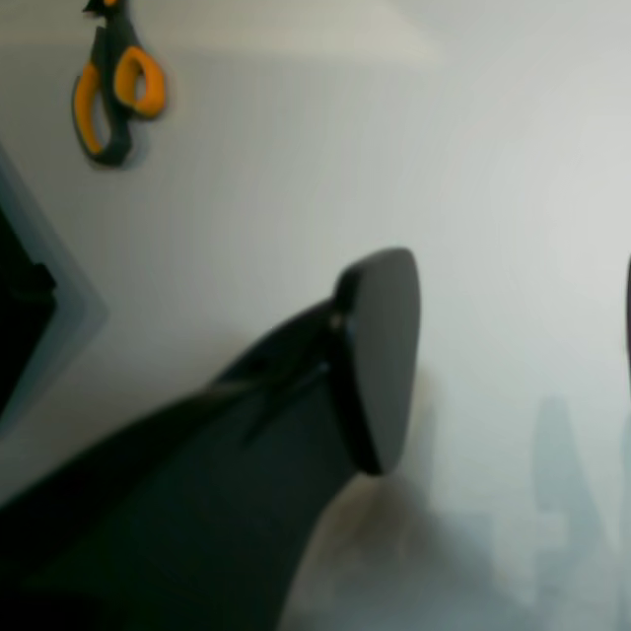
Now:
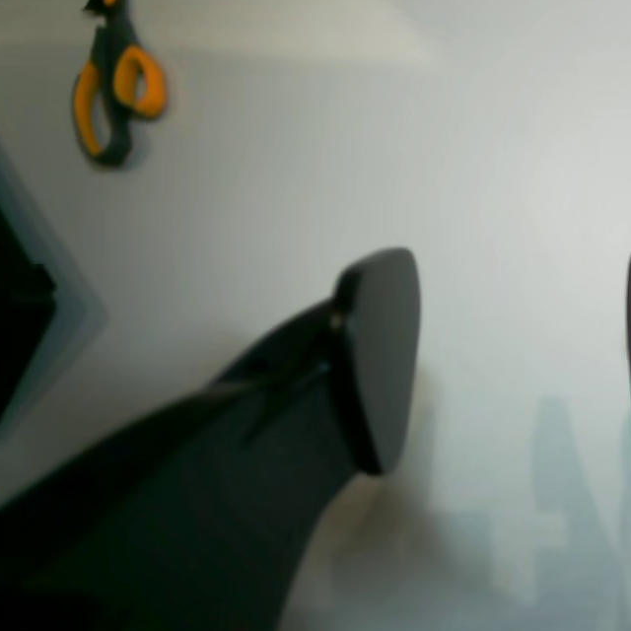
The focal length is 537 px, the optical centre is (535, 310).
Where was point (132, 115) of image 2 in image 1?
[132, 115]
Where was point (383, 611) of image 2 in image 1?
[382, 609]
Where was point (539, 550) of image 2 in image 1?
[539, 547]
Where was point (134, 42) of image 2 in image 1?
[134, 43]
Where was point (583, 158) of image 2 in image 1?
[582, 156]
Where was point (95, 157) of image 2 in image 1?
[94, 156]
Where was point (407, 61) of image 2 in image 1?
[407, 60]
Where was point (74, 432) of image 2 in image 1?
[74, 430]
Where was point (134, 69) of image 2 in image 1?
[134, 69]
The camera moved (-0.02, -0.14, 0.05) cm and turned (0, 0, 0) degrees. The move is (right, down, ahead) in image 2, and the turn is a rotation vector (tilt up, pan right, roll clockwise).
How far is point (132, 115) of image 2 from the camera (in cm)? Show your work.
Same point in image 1: (132, 115)
Lens distortion: small
Without the rotation = (132, 115) rotated by (0, 0, 0) degrees = (132, 115)
Disparity in x = 132 − 132 = 0 px, too small to triangulate
Depth by eye ≈ 38.8 cm
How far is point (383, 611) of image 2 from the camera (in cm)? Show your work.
Same point in image 1: (382, 609)
Lens distortion: small
Without the rotation = (382, 609) rotated by (0, 0, 0) degrees = (382, 609)
Disparity in y = 609 − 611 = -2 px, too small to triangulate
Depth by eye ≈ 26.8 cm
